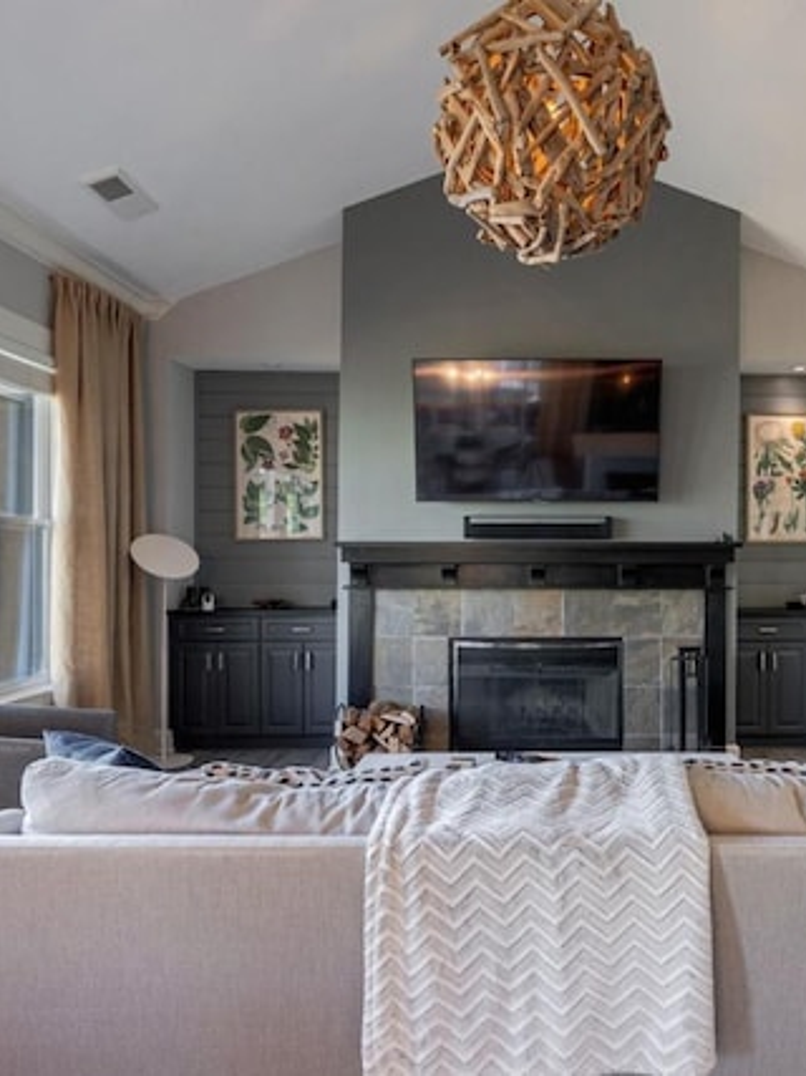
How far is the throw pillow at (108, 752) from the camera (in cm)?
207.2
